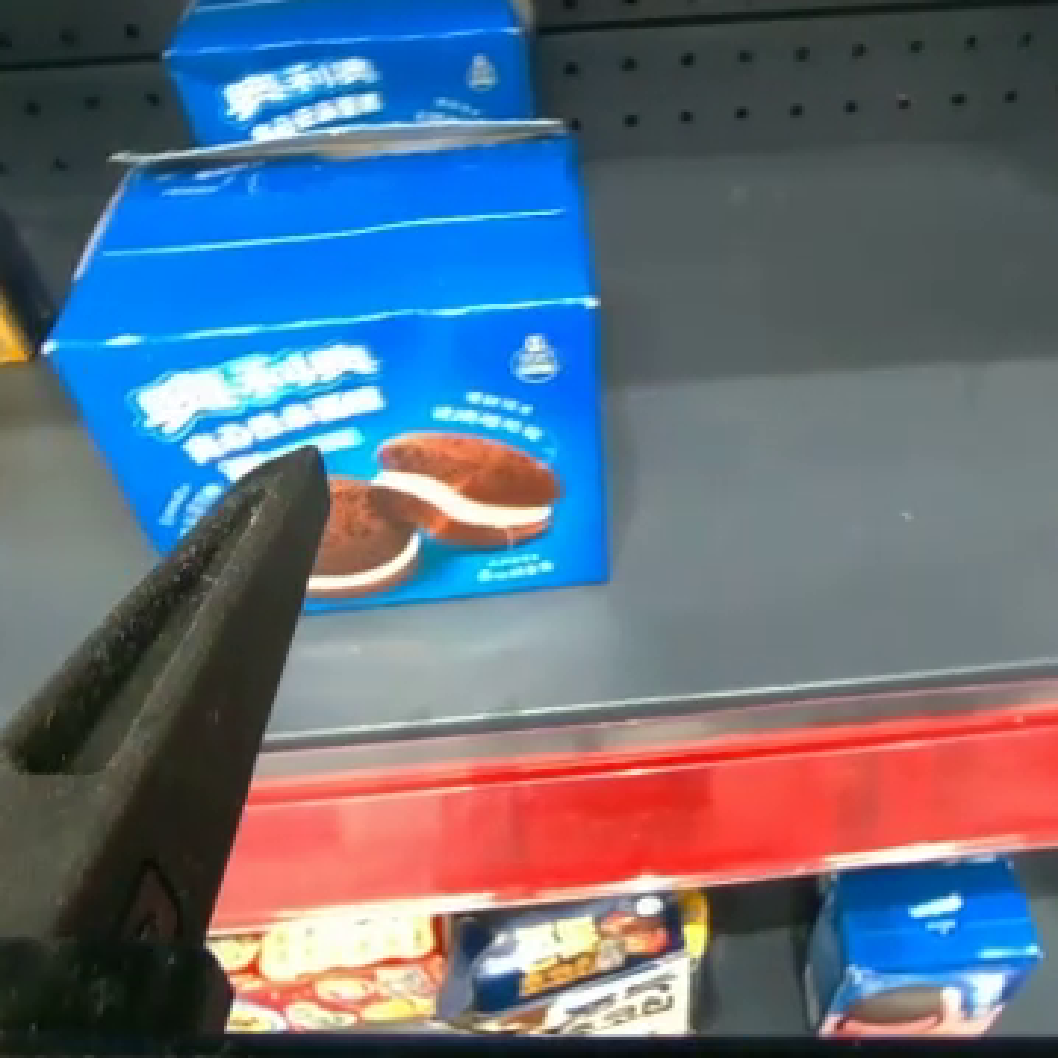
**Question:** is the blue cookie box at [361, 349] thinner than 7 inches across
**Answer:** Yes

